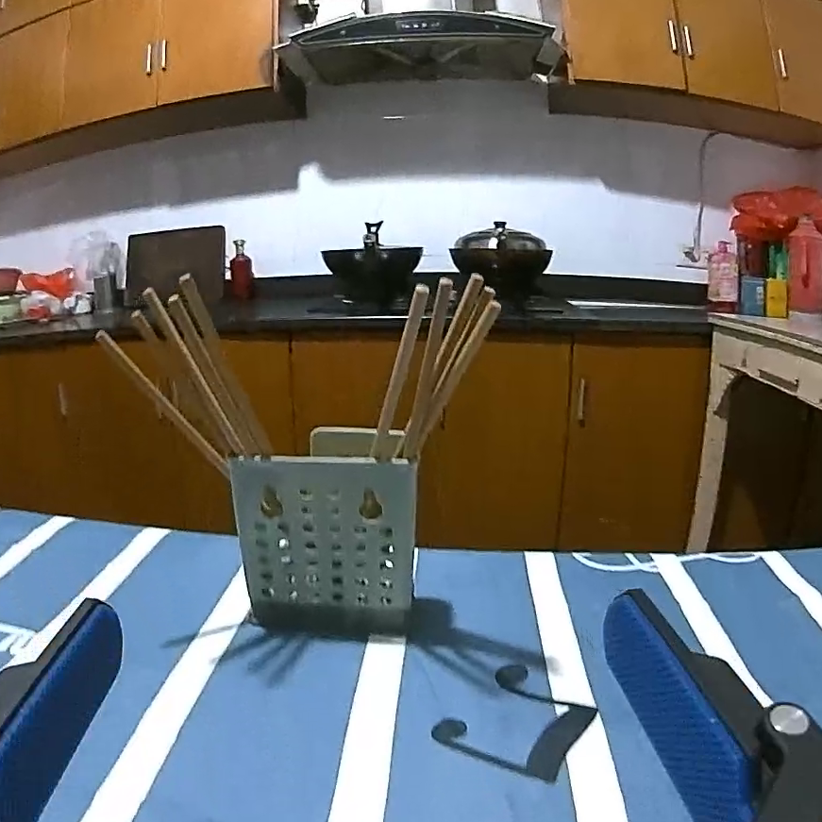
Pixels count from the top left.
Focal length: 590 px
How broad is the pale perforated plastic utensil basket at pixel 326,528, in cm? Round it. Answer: 13 centimetres
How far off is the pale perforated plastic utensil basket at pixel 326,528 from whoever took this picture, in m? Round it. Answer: 0.41 metres
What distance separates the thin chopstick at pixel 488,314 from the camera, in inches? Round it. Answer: 13 inches
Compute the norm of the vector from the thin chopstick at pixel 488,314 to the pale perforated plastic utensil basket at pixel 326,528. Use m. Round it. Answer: 0.19 metres
